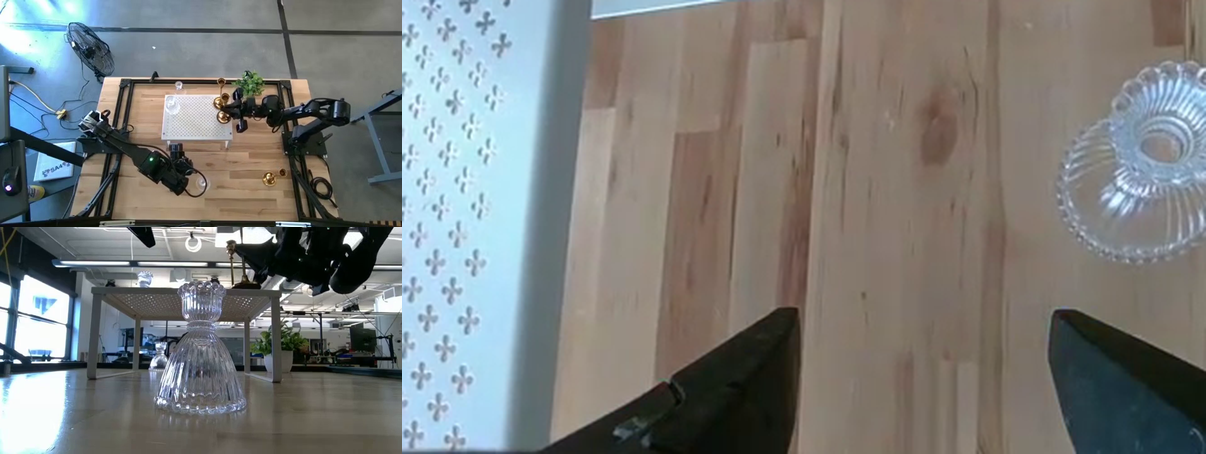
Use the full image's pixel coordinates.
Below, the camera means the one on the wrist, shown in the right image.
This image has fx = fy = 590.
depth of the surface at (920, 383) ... 0.270 m
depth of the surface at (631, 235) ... 0.350 m
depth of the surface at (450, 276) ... 0.179 m
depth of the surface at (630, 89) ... 0.368 m
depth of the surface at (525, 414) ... 0.165 m
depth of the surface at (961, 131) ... 0.281 m
